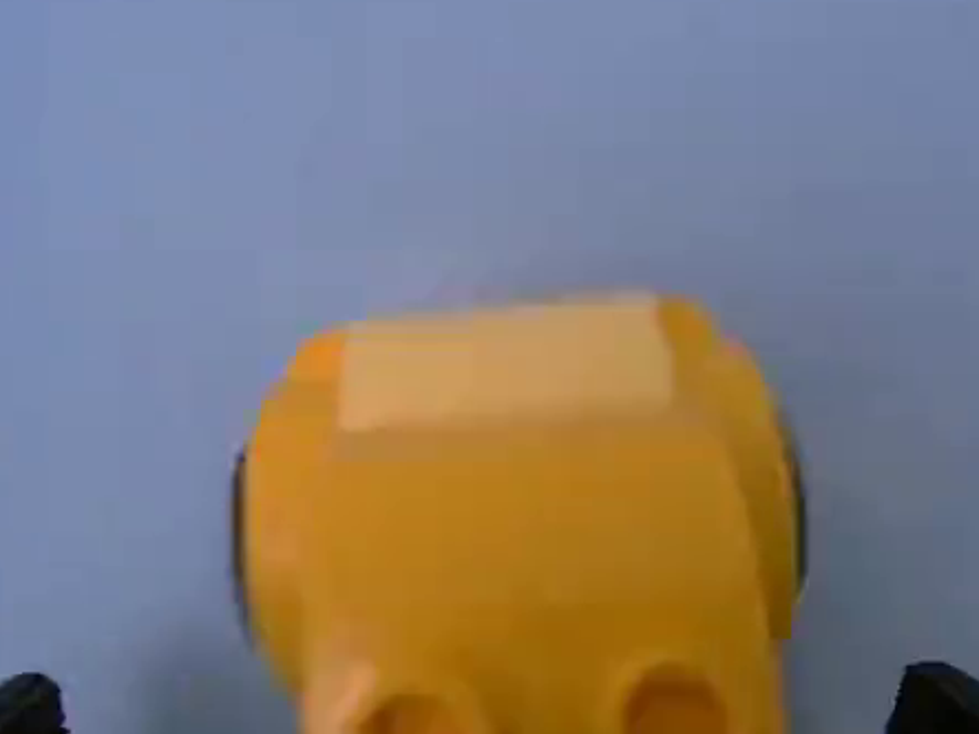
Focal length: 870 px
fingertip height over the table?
2.5 cm
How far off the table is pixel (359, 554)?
5.7 cm
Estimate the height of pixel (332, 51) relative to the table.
0.0 cm
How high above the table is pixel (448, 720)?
5.9 cm
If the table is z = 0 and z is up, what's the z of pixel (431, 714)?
5.8 cm
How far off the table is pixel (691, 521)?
5.7 cm
